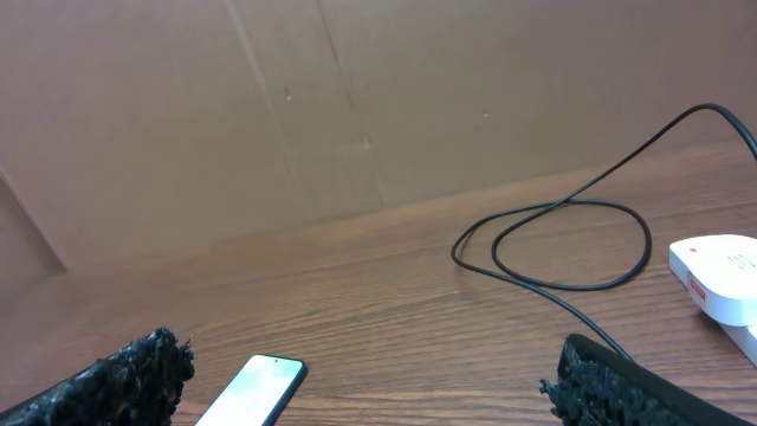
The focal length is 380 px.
Along the approach vector, what's the offset from the TCP to the white adapter @ (711, 250)?
Answer: About 20.1 cm.
Is the tool tip left of the white adapter @ (711, 250)?
Answer: Yes.
